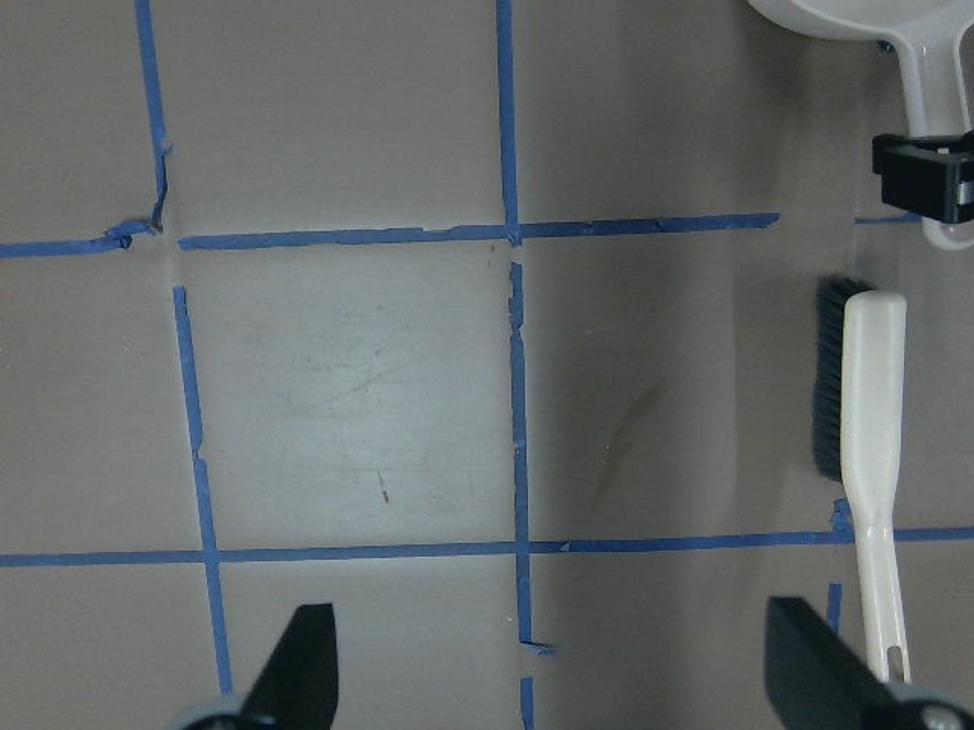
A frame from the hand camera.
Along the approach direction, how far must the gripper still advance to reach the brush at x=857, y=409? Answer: Looks like 30.0 cm.
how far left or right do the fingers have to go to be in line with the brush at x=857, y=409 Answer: From here, 22.3 cm to the right.
